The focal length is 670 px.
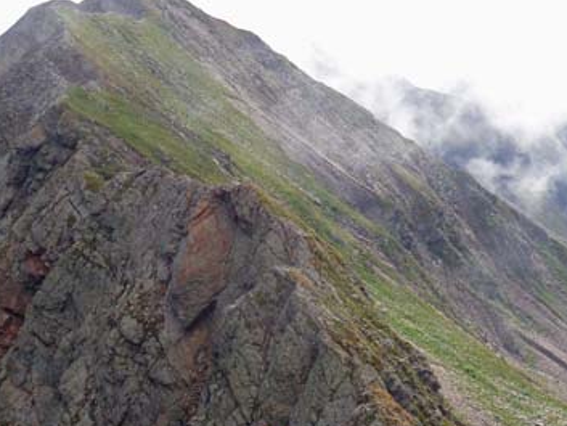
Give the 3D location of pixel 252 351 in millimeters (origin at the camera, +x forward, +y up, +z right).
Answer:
(40200, -8428, -1893)

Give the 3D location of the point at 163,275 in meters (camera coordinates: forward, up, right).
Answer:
(47.92, -4.60, -8.78)

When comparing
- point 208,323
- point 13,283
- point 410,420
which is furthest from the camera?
point 13,283

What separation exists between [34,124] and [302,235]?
1357 inches

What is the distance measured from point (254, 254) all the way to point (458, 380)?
42.9 meters

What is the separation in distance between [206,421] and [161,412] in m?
5.37

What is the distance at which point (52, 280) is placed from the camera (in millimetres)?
52649

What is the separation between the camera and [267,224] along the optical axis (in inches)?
1877

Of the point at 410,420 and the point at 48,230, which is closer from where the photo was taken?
the point at 410,420

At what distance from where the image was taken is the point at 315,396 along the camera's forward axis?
36571 mm

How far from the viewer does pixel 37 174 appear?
65.0 m

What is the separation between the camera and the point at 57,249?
55.5 metres

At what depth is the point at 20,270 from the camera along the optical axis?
5599cm

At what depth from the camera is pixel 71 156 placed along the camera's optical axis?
208 feet

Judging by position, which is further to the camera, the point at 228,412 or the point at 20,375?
the point at 20,375

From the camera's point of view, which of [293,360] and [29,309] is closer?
[293,360]

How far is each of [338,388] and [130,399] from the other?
15.3 meters

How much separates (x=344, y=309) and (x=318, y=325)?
6287 millimetres

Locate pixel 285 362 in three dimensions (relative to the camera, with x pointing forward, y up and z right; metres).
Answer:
(38.45, -8.69, 0.05)

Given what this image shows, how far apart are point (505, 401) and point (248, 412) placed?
52.0m

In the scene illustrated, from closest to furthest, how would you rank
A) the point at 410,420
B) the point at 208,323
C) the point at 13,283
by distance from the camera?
1. the point at 410,420
2. the point at 208,323
3. the point at 13,283

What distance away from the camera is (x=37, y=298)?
52205 mm

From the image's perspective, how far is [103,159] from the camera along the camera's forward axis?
6280 cm
